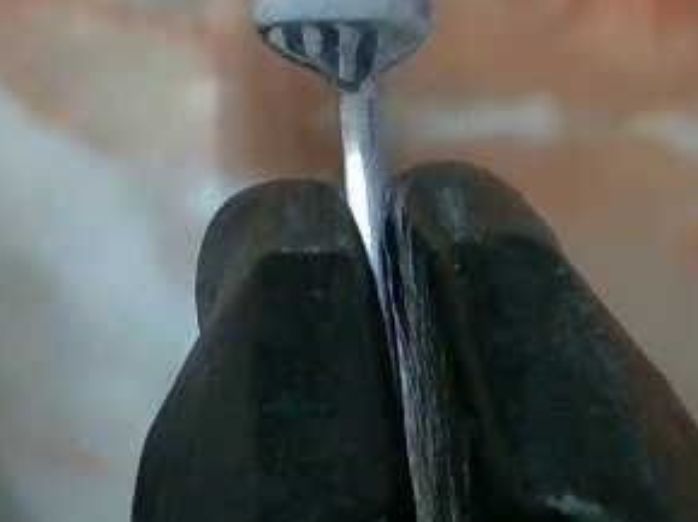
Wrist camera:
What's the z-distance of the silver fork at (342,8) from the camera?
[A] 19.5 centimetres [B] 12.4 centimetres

[B] 12.4 centimetres

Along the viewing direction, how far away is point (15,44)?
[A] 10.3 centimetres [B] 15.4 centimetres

[B] 15.4 centimetres

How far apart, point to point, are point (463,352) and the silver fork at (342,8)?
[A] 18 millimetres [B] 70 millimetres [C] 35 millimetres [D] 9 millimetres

[B] 70 millimetres

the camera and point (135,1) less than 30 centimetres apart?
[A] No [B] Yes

[B] Yes

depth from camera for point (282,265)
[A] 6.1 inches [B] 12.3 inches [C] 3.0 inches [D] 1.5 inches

[C] 3.0 inches

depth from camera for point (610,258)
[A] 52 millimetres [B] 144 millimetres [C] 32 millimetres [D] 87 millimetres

[B] 144 millimetres

